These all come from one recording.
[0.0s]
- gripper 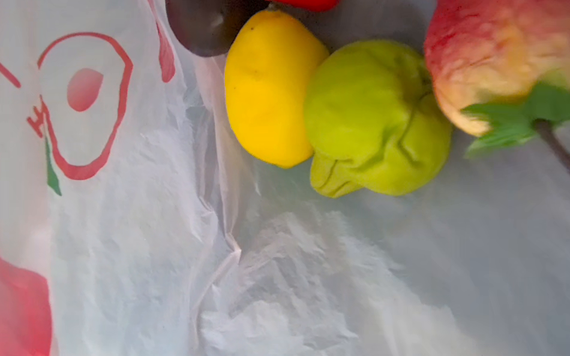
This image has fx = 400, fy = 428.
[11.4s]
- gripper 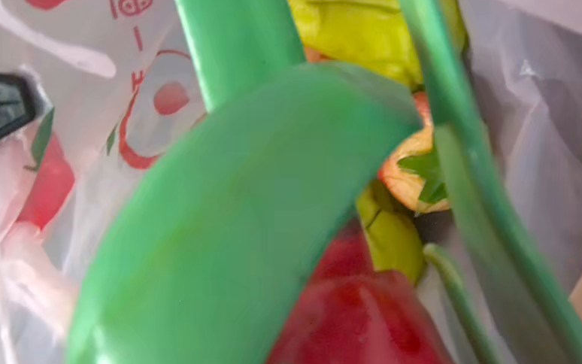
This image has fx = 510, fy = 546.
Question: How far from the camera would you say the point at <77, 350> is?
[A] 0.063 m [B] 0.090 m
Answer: A

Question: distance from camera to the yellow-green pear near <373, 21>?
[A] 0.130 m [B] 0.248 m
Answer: B

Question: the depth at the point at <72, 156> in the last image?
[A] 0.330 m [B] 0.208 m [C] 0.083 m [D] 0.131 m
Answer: B

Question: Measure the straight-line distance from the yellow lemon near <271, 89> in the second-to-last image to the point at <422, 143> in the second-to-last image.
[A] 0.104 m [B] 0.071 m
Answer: B

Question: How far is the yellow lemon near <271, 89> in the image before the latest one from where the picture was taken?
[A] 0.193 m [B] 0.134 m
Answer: A

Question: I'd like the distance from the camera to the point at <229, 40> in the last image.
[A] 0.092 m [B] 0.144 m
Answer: A

